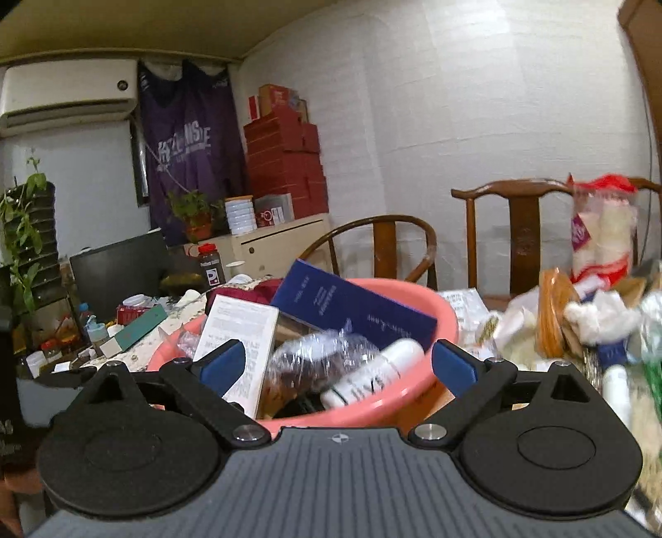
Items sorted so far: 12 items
How far does the camera sit from the cream cabinet located at x=281, y=244?
4.5ft

Distance of the purple jersey located at x=186, y=153 from the lens?
5.0ft

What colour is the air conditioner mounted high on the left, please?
The air conditioner is white.

Can you measure the white brick-patterned wall located at x=476, y=124 to the cream cabinet located at x=281, y=244?
3.4ft

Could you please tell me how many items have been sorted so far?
So far, 12 items have been sorted.

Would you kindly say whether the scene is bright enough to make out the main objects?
Yes, the scene is lit well enough to make out the main objects clearly.

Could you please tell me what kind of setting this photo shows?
It shows a cluttered indoor room with chairs, plants and many household items.

